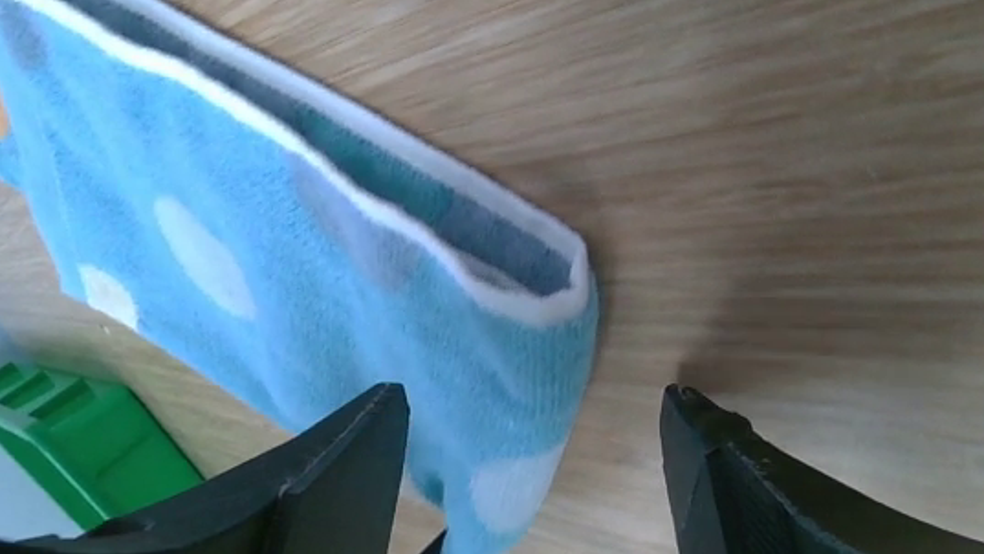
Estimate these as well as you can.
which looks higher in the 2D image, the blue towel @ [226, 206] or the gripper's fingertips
the blue towel @ [226, 206]
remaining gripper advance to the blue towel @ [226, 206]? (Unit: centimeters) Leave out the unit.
6.3
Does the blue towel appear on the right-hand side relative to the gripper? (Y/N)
N
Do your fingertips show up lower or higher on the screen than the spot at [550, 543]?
higher
